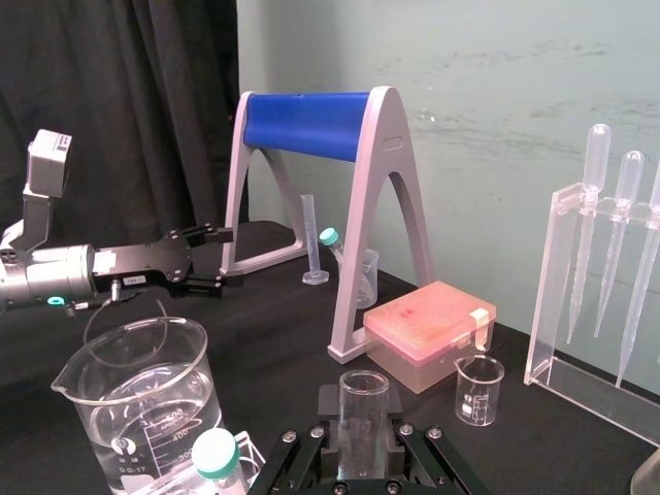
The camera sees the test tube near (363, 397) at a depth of 14 cm.
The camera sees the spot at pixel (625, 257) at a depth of 58 cm.
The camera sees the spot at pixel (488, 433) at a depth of 34 cm.
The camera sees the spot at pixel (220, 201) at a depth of 97 cm.
